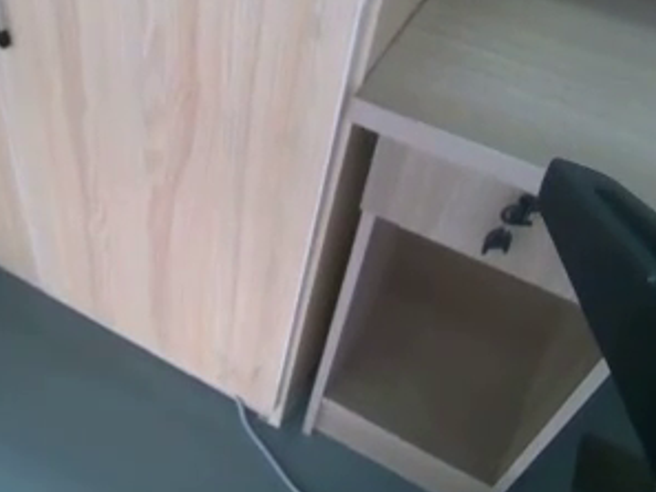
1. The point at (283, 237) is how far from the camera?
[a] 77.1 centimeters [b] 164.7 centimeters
a
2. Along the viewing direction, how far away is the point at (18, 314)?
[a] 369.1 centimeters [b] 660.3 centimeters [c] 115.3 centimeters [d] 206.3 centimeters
c
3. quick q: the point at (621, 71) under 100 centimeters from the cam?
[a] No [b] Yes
b
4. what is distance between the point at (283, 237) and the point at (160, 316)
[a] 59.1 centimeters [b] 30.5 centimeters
b
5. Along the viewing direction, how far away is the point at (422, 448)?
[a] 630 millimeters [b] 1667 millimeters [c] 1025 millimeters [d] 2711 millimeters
c
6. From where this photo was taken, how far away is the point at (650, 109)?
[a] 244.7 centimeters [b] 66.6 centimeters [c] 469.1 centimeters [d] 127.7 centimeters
b
